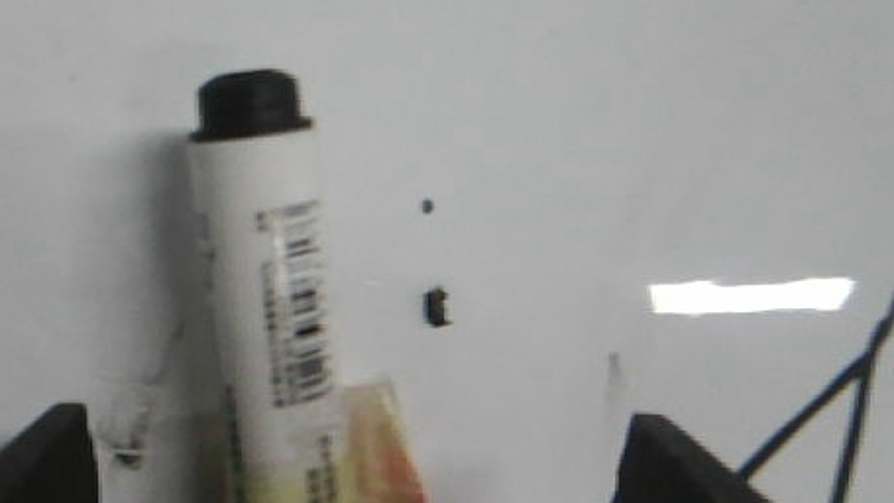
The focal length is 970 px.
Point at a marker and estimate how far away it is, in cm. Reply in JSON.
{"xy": [252, 148], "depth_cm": 11.8}
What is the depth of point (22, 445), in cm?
9.9
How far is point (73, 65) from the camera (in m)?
0.137
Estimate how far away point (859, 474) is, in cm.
18.9
